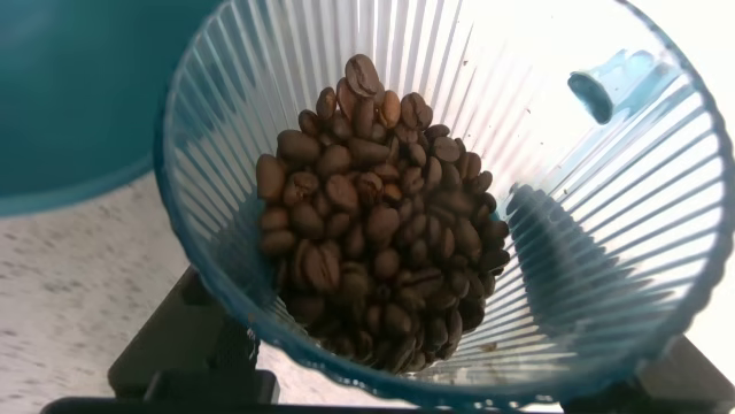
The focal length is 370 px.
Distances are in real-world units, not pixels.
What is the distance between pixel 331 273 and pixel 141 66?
10.2cm

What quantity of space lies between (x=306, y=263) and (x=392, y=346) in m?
0.033

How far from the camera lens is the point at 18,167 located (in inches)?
4.01

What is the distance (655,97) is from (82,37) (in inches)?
7.68

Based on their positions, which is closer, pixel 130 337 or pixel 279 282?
pixel 279 282

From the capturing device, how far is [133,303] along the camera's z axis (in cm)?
20.3

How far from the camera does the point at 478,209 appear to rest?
0.400ft

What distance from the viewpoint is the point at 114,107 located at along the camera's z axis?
4.89 inches

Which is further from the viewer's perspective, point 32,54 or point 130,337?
point 130,337

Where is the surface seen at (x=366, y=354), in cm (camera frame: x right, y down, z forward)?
(0.1, 3.9, 10.1)

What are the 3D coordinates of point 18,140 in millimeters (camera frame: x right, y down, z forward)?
(-105, -21, 112)

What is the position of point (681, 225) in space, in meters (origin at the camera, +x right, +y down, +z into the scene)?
(0.077, 0.004, 0.090)

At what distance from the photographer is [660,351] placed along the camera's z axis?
2.80 inches

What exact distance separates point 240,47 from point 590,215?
113 millimetres

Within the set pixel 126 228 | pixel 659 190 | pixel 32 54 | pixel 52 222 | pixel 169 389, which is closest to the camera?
pixel 169 389

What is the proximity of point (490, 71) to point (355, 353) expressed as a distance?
0.339 ft

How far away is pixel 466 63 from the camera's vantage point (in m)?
0.131

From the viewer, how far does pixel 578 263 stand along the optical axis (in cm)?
11.0

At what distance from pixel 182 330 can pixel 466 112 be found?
11.7 centimetres

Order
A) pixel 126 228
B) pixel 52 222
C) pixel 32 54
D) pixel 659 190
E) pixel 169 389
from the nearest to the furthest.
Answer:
pixel 169 389 < pixel 659 190 < pixel 32 54 < pixel 52 222 < pixel 126 228

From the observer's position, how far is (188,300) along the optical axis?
3.15 inches

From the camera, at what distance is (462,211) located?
0.385 feet

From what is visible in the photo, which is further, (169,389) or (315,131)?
(315,131)
